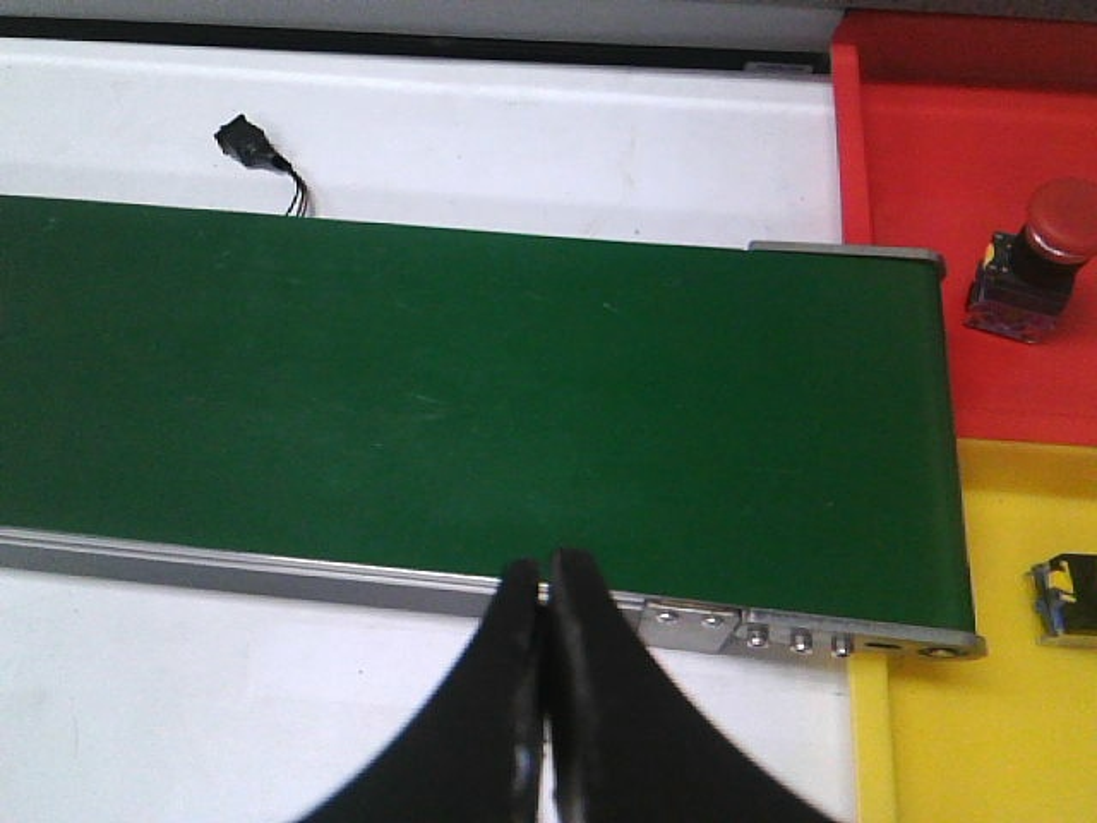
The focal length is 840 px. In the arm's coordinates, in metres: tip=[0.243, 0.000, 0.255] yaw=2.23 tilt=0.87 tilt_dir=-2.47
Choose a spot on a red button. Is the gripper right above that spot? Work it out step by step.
Red button: at (1065, 204)
Where the gripper would land: (577, 781)
Error right in the image ≈ 0.206 m
Error up in the image ≈ 0.202 m
Image right, in the arm's axes = (cos(yaw), sin(yaw)) = (cos(2.23), sin(2.23)) = (-0.612, 0.790)
Image up, in the arm's axes = (-sin(yaw), cos(yaw)) = (-0.790, -0.612)
Move = error right * image right + error up * image up = 0.206 * (-0.612, 0.790) + 0.202 * (-0.790, -0.612) = (-0.286, 0.039) m
Target = tip + move = (0.243, 0.000) + (-0.286, 0.039) = (-0.043, 0.039) m
Length of the move = sqrt((-0.286)^2 + 0.039^2) = 0.289 m
Lined up (within 0.02 m)? 0.289 >= 0.02, so no
